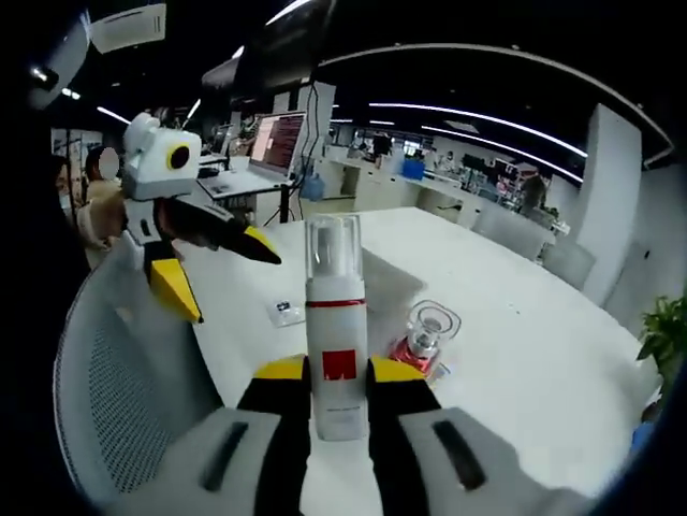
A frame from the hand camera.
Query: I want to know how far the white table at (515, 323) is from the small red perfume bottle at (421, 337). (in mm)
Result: 431
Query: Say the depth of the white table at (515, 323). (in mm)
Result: 391
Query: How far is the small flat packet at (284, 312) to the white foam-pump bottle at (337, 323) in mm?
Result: 291
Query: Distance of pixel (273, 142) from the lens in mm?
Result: 717
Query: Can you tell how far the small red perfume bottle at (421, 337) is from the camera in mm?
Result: 152
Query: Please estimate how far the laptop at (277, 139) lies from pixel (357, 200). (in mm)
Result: 2614
